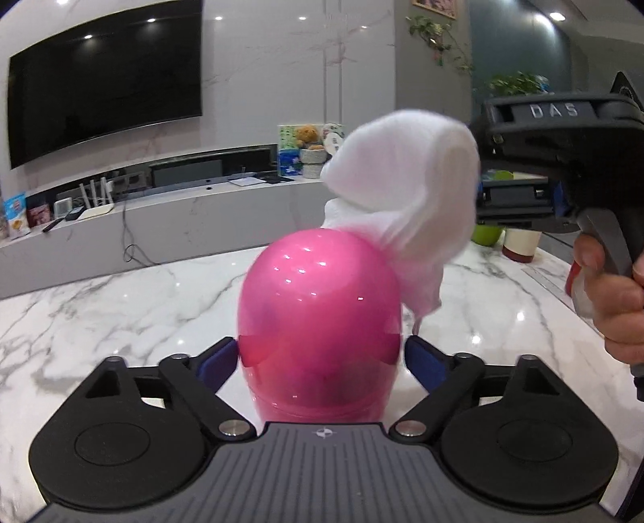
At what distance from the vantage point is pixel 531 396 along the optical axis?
0.061m

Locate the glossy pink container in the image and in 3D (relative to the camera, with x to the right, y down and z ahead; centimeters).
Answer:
(320, 318), at (-0.1, 1.7, 10.2)

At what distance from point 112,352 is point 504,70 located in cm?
296.6

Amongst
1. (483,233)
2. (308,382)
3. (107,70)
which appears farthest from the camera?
(107,70)

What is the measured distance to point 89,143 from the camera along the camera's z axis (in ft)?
3.739

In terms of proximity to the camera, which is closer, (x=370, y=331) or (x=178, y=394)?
(x=178, y=394)

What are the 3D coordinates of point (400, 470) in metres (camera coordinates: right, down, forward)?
(0.015, 0.038, 0.047)

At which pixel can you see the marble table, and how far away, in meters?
(101, 306), 0.340 meters

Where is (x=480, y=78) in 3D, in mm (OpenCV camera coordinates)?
(1246, -1513, 1787)

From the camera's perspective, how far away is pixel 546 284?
0.390 metres

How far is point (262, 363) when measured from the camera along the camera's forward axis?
11.1 centimetres

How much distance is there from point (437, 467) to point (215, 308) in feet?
1.118

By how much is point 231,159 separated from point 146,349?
1.498 metres

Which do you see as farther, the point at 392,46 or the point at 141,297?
the point at 392,46

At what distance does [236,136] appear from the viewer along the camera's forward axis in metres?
1.487

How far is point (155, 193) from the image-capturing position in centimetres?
139.3

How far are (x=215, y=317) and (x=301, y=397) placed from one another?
0.833 feet

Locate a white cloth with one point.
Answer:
(407, 201)

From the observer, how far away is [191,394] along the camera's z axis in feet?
0.235

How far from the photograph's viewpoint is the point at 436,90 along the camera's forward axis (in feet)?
5.764
